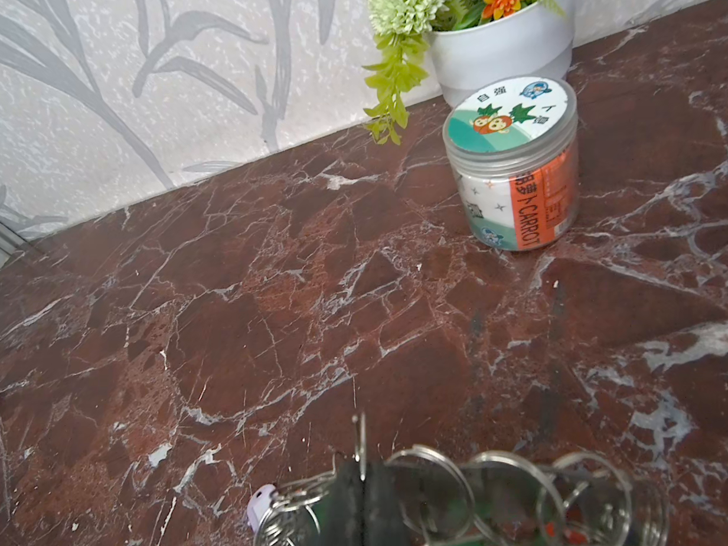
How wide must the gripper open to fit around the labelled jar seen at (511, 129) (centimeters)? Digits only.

8.0

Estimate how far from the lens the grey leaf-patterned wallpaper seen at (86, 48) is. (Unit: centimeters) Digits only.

52.2

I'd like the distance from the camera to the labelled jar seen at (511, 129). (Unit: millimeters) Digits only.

253

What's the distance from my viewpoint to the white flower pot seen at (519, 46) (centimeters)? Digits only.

29.5

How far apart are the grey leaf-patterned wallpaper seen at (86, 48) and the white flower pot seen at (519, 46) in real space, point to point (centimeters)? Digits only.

53.6

